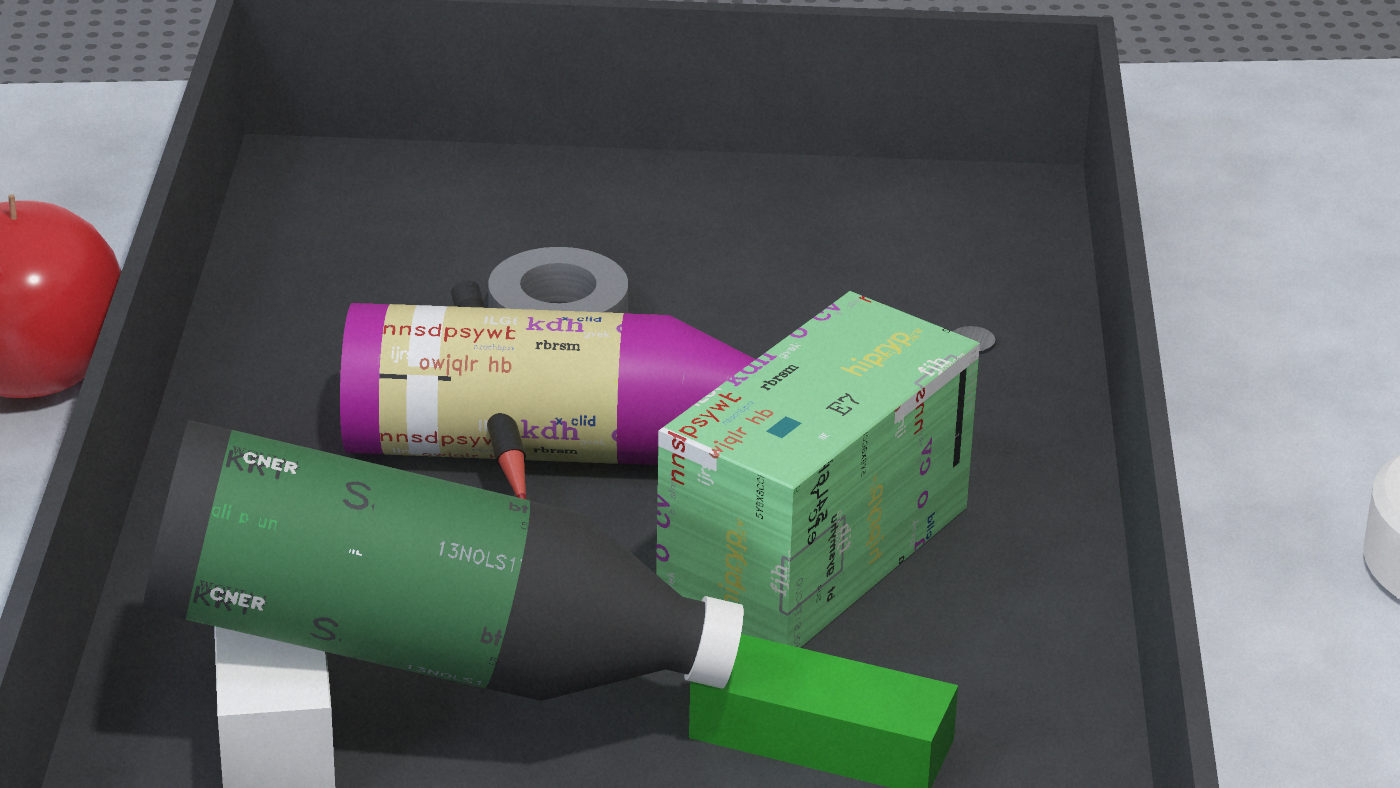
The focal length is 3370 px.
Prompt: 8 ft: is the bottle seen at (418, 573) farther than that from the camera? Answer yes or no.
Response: no

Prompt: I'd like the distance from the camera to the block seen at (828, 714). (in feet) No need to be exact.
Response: 4

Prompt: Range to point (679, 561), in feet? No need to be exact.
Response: 4

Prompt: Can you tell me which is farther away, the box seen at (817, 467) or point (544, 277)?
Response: point (544, 277)

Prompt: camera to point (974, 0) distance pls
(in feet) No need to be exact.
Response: 11

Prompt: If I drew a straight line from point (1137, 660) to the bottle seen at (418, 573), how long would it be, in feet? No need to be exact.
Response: 1

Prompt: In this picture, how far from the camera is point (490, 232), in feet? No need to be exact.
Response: 5

